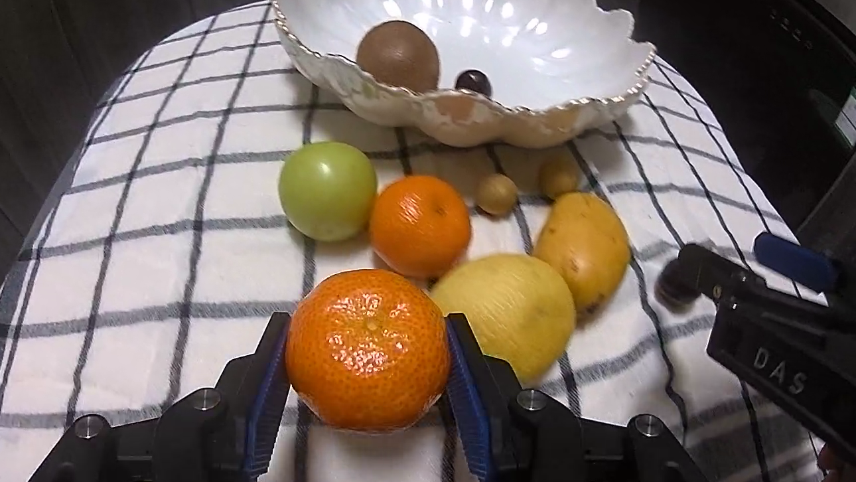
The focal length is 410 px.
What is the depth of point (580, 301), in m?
0.158
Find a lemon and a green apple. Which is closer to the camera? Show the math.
Lemon: pixel (517, 306), depth ≈ 12.7 cm
Green apple: pixel (326, 186), depth ≈ 18.0 cm
Compare the depths: 12.7 < 18.0
Answer: lemon
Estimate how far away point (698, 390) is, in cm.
14.3
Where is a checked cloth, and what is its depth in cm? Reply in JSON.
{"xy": [152, 270], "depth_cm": 19.7}
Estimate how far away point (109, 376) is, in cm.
15.8
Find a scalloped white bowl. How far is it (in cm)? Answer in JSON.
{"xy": [565, 66], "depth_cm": 30.1}
